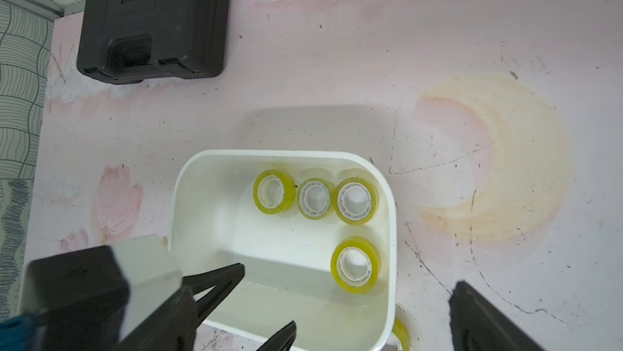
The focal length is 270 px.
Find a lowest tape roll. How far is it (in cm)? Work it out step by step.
Pixel: (354, 266)
Endpoints: (348, 291), (362, 237)
Apparent size = √((362 - 348)² + (291 - 237)²) = 56 px
Real size ≈ 5.4 cm
Distance from the camera = focal length × real size / apparent size = 270 × 5.4 / 56 = 26.0 cm
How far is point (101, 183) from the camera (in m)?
0.466
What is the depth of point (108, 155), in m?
0.468
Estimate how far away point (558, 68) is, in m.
0.247
